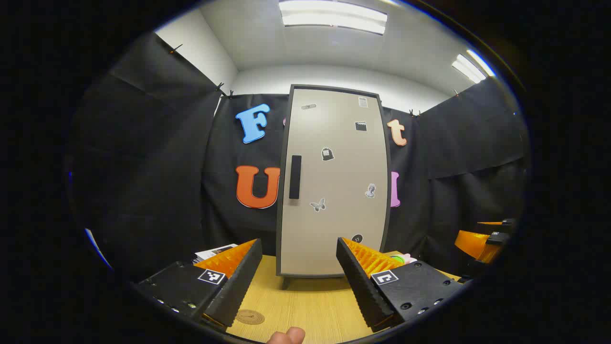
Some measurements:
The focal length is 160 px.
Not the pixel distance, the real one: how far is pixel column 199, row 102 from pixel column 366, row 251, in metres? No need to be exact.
Just about 1.13 metres.
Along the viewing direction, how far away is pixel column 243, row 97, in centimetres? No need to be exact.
About 104 centimetres.
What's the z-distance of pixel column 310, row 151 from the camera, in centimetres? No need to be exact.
Pixel column 310, row 151 sits about 49 centimetres away.
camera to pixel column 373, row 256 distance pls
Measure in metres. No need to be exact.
Close to 0.10 metres.
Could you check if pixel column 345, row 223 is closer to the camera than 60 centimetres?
Yes
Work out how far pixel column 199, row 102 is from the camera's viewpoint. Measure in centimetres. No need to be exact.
The depth is 71 centimetres.
